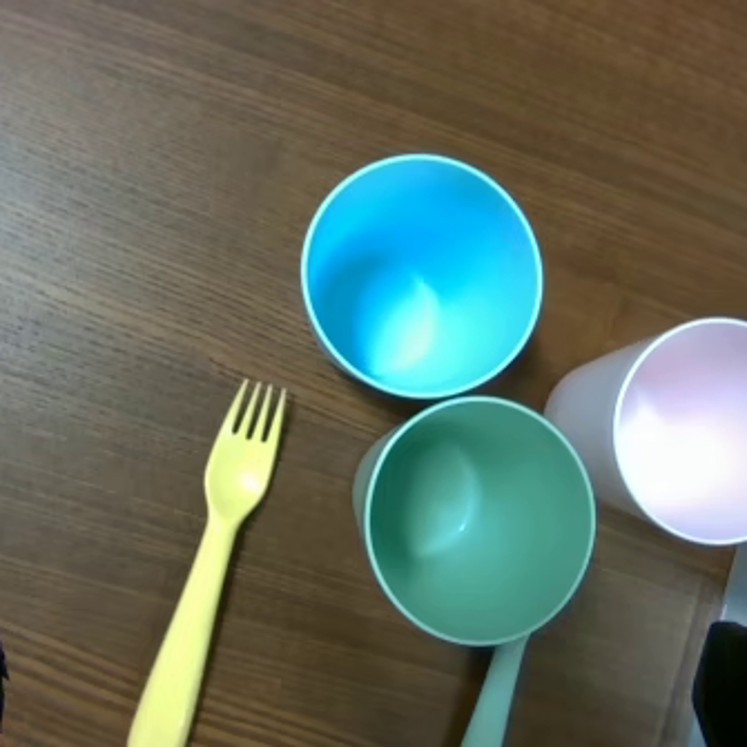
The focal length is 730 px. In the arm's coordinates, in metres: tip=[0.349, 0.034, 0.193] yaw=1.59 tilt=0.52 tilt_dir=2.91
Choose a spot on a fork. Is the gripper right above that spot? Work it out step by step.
Fork: at (246, 444)
Spot straight below the gripper: (279, 503)
Gap right in the picture ~ -0.014 m
Gap up in the picture ~ 0.024 m
Picture right, in the arm's axes = (cos(yaw), sin(yaw)) = (cos(1.59), sin(1.59)) = (-0.019, 1.000)
Picture up, in the arm's axes = (-sin(yaw), cos(yaw)) = (-1.000, -0.019)
Move = gap right * picture right + gap up * picture up = -0.014 * (-0.019, 1.000) + 0.024 * (-1.000, -0.019) = (-0.024, -0.014) m
Goal = tip + move = (0.349, 0.034) + (-0.024, -0.014) = (0.325, 0.020) m
Length of the move = sqrt((-0.024)**2 + (-0.014)**2) = 0.028 m
Lined up (within 0.02 m)? 0.028 >= 0.02, so no
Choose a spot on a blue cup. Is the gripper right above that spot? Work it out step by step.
Blue cup: at (420, 246)
Spot straight below the gripper: (279, 503)
Gap right in the picture ~ 0.053 m
Gap up in the picture ~ 0.104 m
Picture right, in the arm's axes = (cos(yaw), sin(yaw)) = (cos(1.59), sin(1.59)) = (-0.019, 1.000)
Picture up, in the arm's axes = (-sin(yaw), cos(yaw)) = (-1.000, -0.019)
Move = gap right * picture right + gap up * picture up = 0.053 * (-0.019, 1.000) + 0.104 * (-1.000, -0.019) = (-0.105, 0.051) m
Goal = tip + move = (0.349, 0.034) + (-0.105, 0.051) = (0.244, 0.085) m
Length of the move = sqrt((-0.105)**2 + 0.051**2) = 0.117 m
Lined up (within 0.02 m)? 0.117 >= 0.02, so no
